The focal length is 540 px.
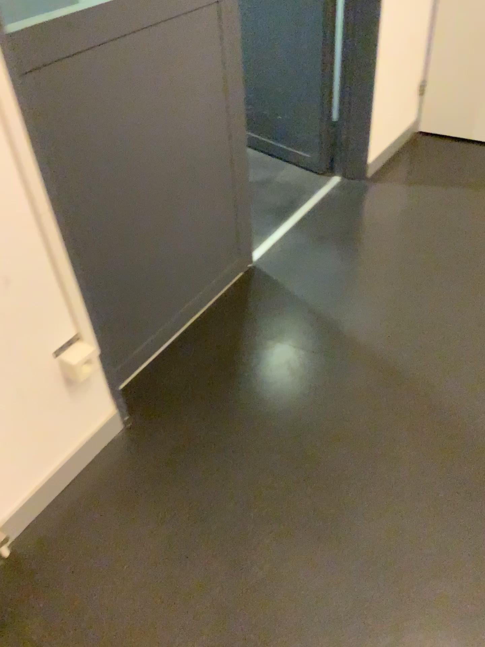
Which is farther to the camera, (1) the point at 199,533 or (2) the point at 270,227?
(2) the point at 270,227

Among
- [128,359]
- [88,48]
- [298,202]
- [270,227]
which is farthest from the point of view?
[298,202]

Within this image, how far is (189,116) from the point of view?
165 centimetres

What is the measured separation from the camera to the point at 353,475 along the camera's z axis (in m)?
1.46

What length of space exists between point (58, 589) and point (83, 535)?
13 centimetres

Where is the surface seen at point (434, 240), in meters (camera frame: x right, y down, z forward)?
(0.81, -0.32, 2.26)

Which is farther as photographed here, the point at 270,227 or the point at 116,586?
the point at 270,227

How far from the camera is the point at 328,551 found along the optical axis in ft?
4.27

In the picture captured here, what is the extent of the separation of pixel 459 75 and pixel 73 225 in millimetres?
2429

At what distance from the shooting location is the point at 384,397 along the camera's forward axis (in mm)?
1655

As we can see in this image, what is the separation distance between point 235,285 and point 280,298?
20cm

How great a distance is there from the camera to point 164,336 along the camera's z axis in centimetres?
189

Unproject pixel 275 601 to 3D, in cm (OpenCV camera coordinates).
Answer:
(8, 64, 122)

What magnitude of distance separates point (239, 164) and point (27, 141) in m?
0.99

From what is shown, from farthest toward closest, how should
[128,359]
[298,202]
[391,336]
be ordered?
[298,202]
[391,336]
[128,359]

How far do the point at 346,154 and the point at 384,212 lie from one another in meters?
0.39

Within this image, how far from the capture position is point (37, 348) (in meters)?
1.25

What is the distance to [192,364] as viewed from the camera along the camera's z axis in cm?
182

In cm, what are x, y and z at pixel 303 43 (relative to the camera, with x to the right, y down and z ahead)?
(29, -126, 250)

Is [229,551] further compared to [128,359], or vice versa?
[128,359]

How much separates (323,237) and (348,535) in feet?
4.44

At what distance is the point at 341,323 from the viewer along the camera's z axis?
1.92 m

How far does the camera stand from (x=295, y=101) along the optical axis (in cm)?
268
